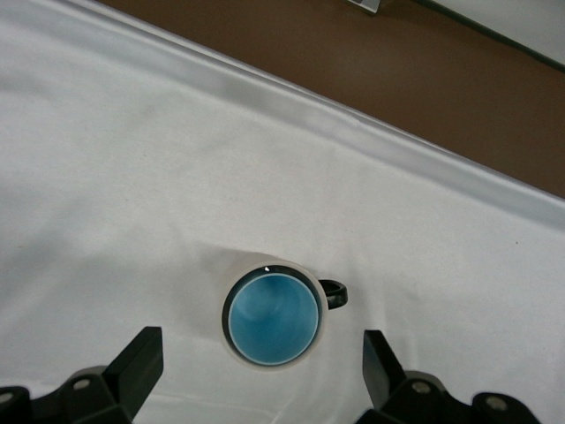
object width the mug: 0.086 meters.
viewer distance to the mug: 0.351 meters.
